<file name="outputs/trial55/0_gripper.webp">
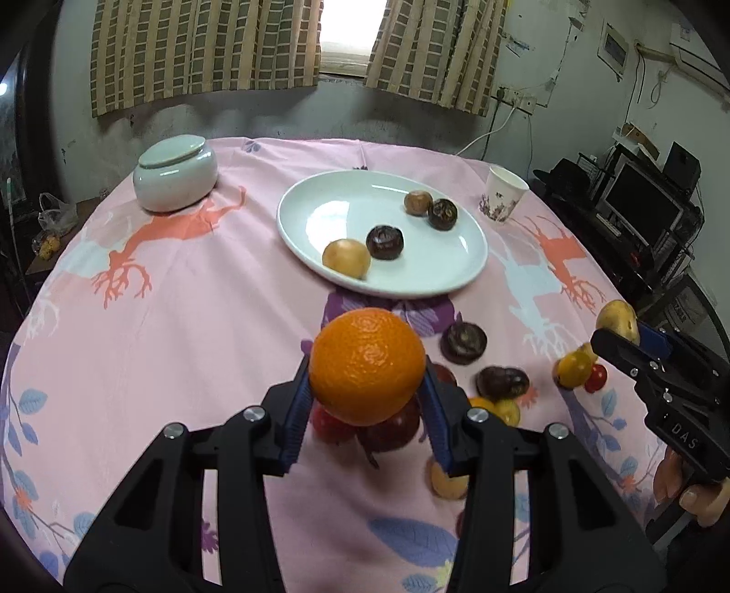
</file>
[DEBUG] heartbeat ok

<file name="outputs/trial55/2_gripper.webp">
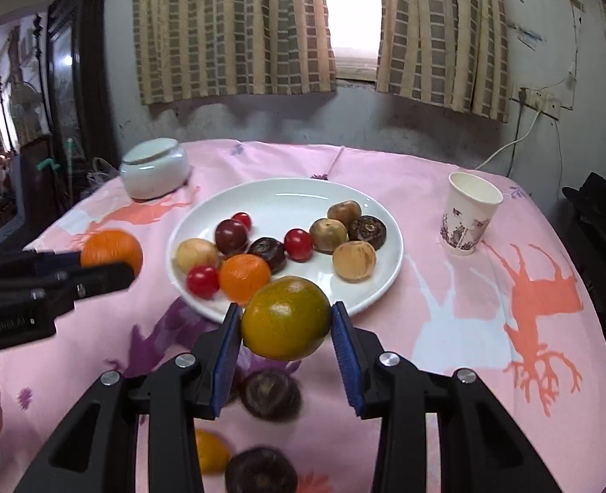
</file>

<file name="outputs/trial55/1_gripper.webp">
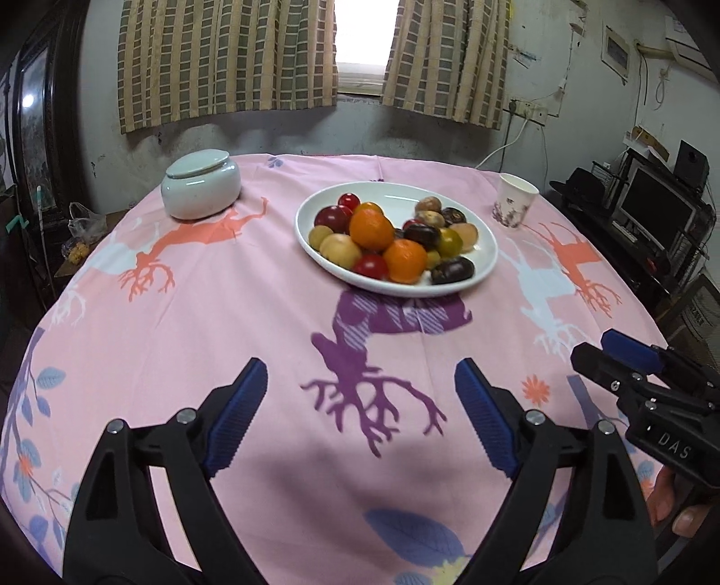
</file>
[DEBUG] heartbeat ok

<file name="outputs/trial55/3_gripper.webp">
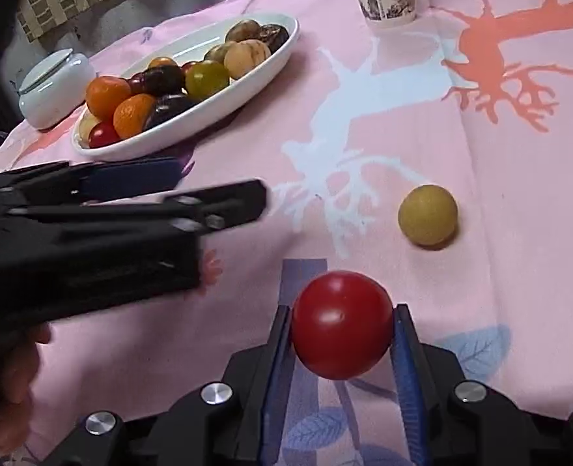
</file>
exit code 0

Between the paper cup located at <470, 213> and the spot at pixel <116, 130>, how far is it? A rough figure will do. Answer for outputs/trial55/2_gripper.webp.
175cm.
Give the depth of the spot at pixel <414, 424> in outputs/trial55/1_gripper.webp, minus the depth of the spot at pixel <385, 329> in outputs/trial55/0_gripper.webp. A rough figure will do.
8cm.
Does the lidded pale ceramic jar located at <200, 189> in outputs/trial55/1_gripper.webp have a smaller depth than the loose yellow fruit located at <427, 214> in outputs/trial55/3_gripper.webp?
No.
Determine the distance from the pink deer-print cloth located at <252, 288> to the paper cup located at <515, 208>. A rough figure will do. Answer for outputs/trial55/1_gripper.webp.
39cm.
